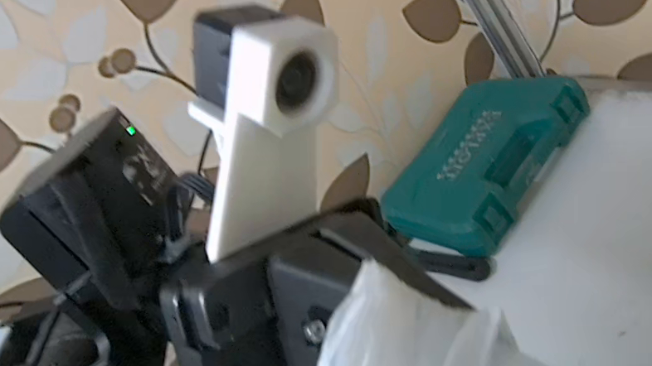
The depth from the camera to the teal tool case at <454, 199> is 67 cm.
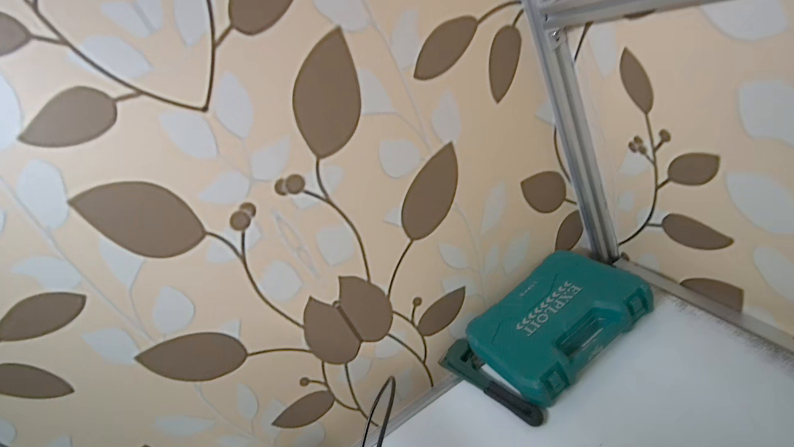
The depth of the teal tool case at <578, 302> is 64 cm.
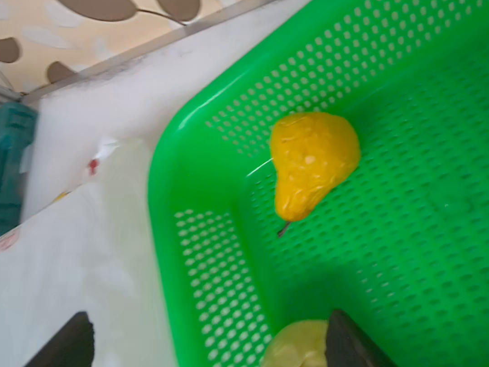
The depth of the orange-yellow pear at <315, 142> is 22 cm.
